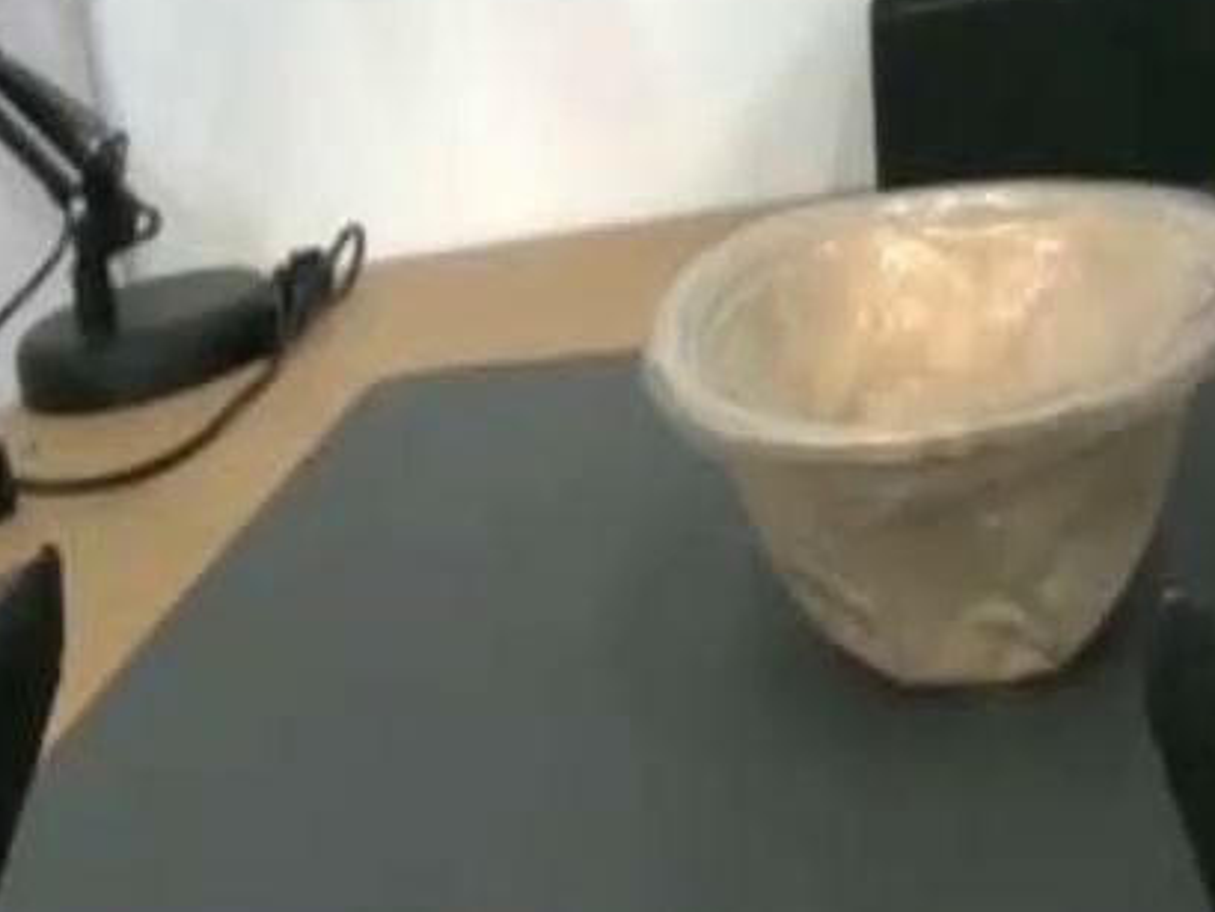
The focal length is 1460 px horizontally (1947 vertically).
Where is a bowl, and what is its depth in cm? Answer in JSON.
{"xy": [949, 476], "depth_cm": 29.4}
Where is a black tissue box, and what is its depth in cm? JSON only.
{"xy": [1165, 60], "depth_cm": 65.1}
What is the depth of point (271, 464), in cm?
62.2
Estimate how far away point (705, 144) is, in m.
0.864
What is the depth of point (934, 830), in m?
0.323
